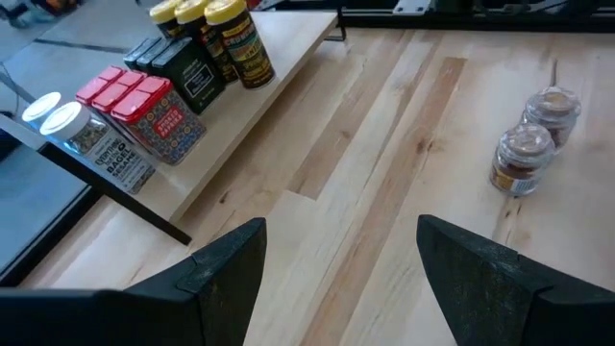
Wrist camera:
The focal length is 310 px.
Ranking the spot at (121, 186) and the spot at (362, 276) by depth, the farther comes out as the spot at (121, 186).
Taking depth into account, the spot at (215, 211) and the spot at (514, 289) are 35 cm apart.
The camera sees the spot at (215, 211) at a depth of 38 cm.
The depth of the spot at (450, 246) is 8 cm.
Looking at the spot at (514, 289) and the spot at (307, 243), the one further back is the spot at (307, 243).
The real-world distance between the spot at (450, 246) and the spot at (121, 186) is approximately 37 cm.
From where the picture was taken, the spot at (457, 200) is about 30 cm away.
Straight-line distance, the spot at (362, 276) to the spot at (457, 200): 12 cm.
